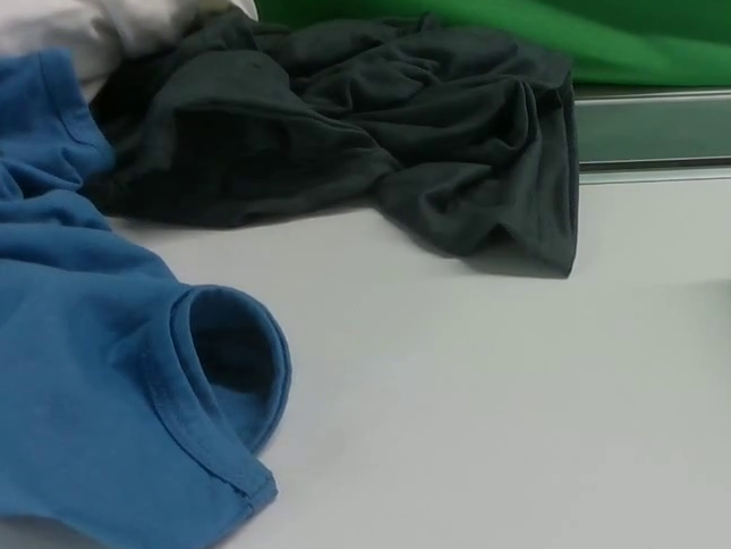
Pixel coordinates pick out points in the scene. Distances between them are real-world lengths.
Q: What's the distance between pixel column 669, row 256 and pixel column 562, row 475? Reply in plain English.
A: Going straight from pixel column 669, row 256 to pixel column 562, row 475 covers 16.3 centimetres.
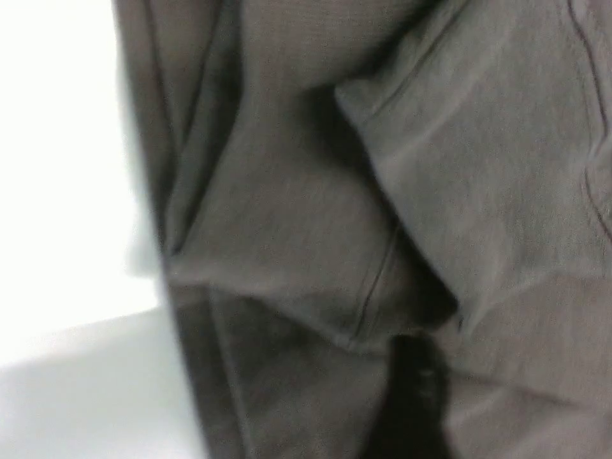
Q: What's the distance between the cloth seen at column 487, row 192 and pixel column 458, row 256? Reply in plain English.
A: Going straight from the cloth seen at column 487, row 192 to pixel column 458, row 256 covers 2.1 centimetres.
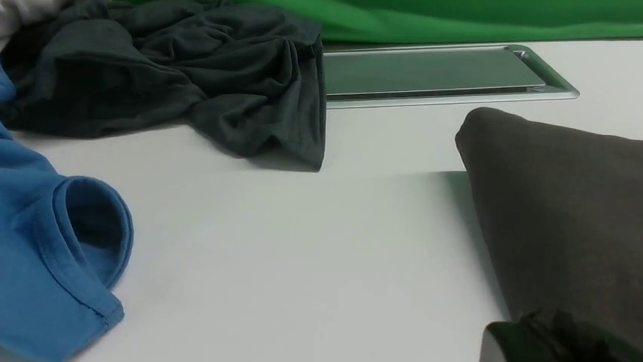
Q: What's the distance between pixel column 209, row 232 and the shirt seen at column 627, row 223? Reply in plain English.
A: Going straight from pixel column 209, row 232 to the shirt seen at column 627, row 223 covers 22.5 centimetres.
